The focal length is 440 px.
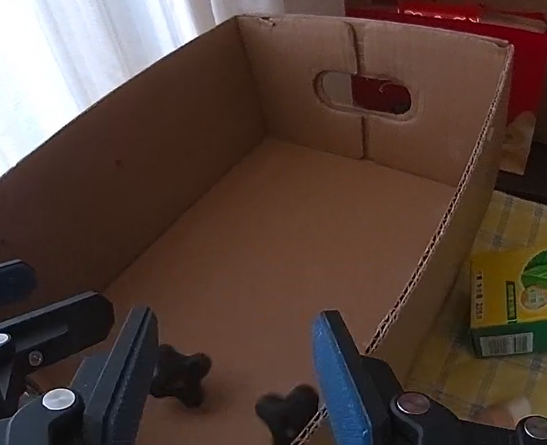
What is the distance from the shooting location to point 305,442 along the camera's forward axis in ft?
0.365

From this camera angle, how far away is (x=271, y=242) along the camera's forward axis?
14.09 inches

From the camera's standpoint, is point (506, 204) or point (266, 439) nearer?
point (266, 439)

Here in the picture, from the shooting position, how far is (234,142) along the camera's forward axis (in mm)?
427

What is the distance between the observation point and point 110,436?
0.069 meters

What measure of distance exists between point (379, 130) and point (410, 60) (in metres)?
0.078

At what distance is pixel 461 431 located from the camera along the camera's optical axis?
0.070 meters

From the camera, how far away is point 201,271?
0.349 metres

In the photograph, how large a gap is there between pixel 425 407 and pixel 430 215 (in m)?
0.288

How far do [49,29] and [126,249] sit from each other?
0.697 feet

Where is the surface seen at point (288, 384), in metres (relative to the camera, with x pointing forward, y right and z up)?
(0.269, 0.011, -0.105)

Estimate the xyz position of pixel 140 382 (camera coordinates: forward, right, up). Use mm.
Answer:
(90, -29, -36)

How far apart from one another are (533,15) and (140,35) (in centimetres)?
52.0

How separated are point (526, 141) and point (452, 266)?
1.559 feet

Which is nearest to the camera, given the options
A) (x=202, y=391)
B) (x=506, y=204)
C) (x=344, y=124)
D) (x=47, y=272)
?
(x=202, y=391)

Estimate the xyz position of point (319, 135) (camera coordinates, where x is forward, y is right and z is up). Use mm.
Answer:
(417, 45, 84)

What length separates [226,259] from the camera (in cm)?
35.4

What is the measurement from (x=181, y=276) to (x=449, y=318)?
20.9cm

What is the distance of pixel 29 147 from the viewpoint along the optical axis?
0.369 metres

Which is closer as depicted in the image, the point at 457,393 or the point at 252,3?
the point at 457,393

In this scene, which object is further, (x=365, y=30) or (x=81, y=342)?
(x=365, y=30)

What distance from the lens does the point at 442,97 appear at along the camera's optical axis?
1.022 ft

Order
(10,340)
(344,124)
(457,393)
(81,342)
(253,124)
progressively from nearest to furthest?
(10,340) → (81,342) → (457,393) → (344,124) → (253,124)
